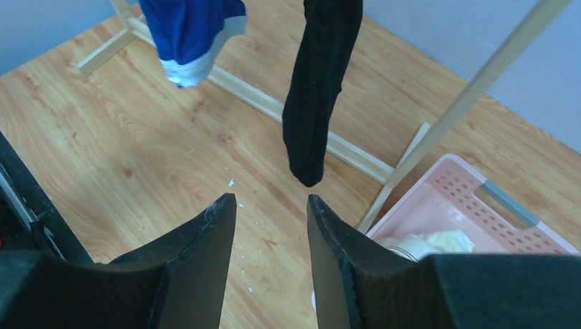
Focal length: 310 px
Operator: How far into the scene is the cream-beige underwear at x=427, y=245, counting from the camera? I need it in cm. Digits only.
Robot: 38.3
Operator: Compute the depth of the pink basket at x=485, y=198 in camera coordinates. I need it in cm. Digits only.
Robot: 46.3
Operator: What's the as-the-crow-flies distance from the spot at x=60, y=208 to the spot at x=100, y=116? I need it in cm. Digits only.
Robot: 17.3
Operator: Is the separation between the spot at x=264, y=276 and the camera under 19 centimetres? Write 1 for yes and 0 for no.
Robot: 0
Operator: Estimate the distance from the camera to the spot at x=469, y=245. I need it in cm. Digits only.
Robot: 40.4
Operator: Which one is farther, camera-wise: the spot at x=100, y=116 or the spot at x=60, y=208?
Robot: spot at x=100, y=116
